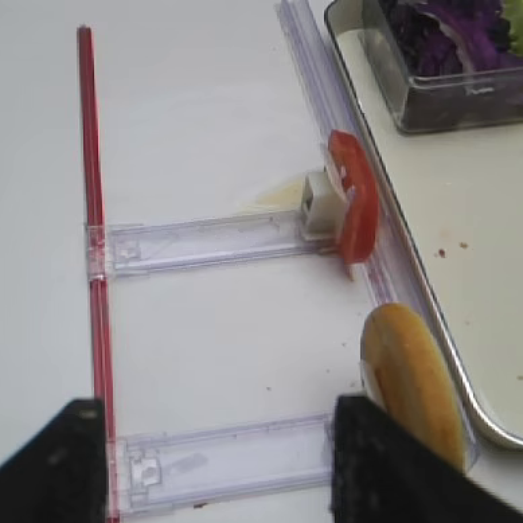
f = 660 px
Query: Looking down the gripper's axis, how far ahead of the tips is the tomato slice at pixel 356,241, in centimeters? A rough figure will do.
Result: It's 24 cm.
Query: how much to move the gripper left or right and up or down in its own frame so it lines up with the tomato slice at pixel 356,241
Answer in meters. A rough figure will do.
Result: It's 0.08 m right and 0.03 m down.
